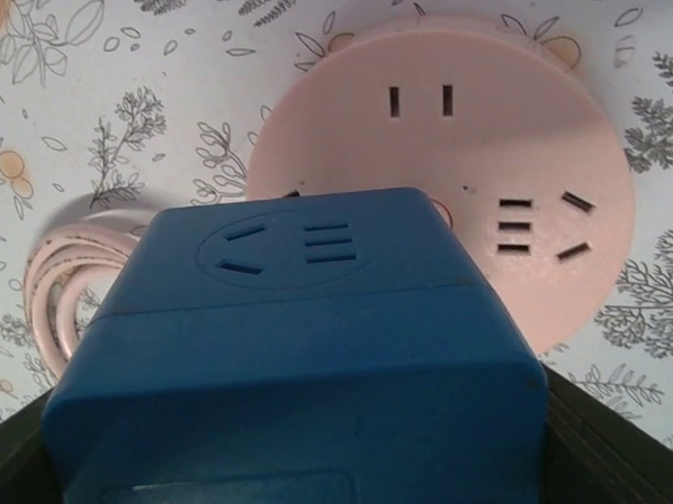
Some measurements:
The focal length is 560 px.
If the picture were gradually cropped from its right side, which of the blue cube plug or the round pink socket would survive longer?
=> The blue cube plug.
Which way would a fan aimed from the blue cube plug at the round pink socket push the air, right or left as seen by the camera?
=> Right.
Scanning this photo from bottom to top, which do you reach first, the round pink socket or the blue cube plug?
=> The blue cube plug.
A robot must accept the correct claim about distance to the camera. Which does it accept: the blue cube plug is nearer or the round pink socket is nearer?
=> The blue cube plug is nearer.
